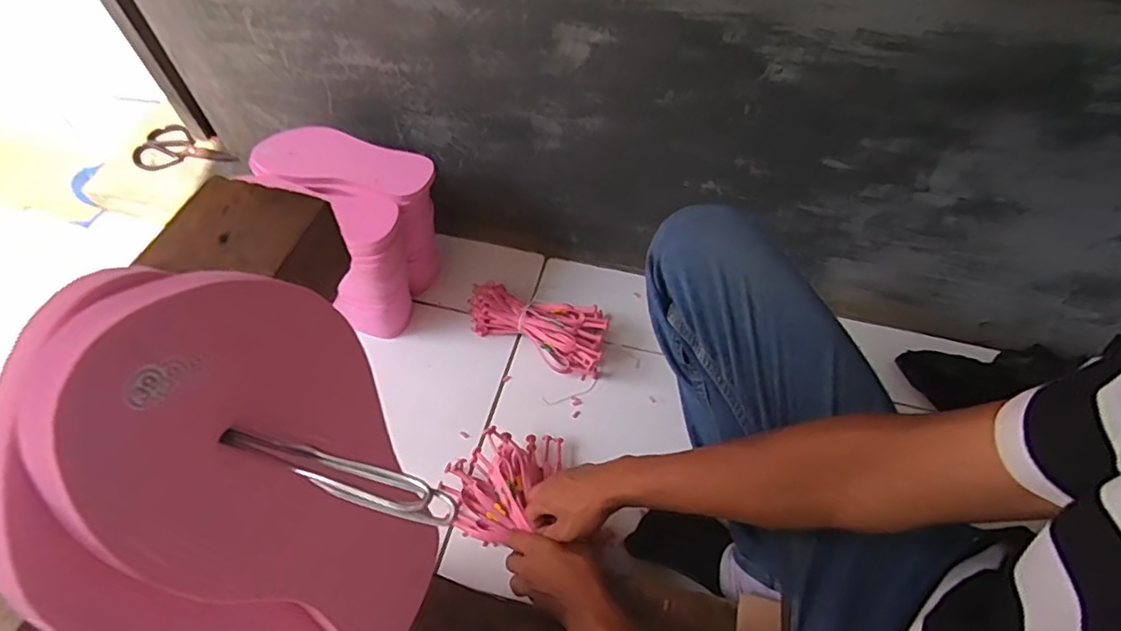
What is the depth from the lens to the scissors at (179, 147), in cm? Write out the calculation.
Edge pixels: (133, 164), (230, 153)
Actual size across the view ≈ 17.0 cm
Size in the image = √((230 - 133)² + (164 - 153)²) = 98 px
Focal length ≈ 560 px
Depth = focal length × actual size / size in the image = 560 × 17.0 / 98 = 97.1 cm
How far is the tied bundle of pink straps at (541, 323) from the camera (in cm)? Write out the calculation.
Edge pixels: (469, 310), (604, 342)
Actual size across the view ≈ 20.2 cm
Size in the image = √((604 - 469)² + (342 - 310)²) = 139 px
Depth = focal length × actual size / size in the image = 560 × 20.2 / 139 = 81.4 cm
